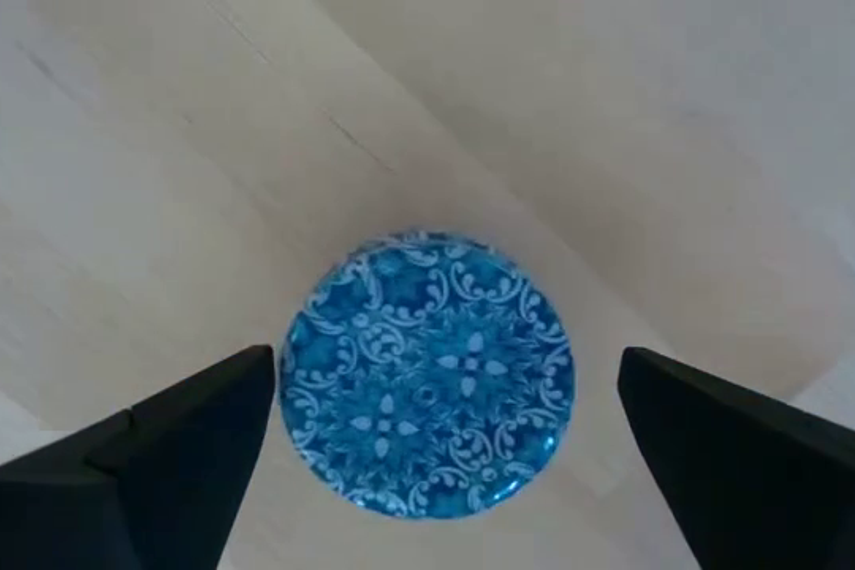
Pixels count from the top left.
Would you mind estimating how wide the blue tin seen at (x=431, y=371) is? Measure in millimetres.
About 58 mm, judging by the image.
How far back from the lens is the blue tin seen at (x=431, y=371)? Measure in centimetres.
Looks like 10.3 cm.
